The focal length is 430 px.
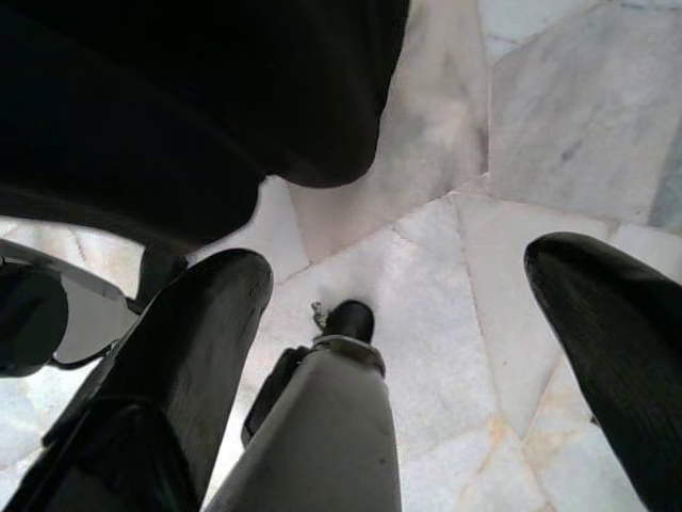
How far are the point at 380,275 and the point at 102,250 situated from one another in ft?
1.363

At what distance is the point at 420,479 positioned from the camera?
62.2 centimetres

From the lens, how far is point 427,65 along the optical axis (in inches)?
23.85

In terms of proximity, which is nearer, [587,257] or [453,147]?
[587,257]

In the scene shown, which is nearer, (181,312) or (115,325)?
(181,312)

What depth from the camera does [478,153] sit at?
1.983 ft

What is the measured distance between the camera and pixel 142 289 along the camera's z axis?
57.6 cm

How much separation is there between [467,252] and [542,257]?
0.529 metres

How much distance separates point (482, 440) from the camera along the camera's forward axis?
0.615m

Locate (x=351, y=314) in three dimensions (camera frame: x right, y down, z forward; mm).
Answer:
(13, 87, 594)

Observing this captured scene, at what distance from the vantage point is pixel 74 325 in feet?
1.280

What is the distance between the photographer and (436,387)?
2.021 feet

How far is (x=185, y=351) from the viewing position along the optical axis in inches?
2.53

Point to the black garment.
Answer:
(193, 96)

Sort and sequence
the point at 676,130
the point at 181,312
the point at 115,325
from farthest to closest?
the point at 676,130
the point at 115,325
the point at 181,312

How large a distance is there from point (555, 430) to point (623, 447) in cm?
63.4

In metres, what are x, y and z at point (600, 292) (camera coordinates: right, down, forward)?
(0.046, 0.007, 0.076)

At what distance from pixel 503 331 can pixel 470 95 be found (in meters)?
0.337
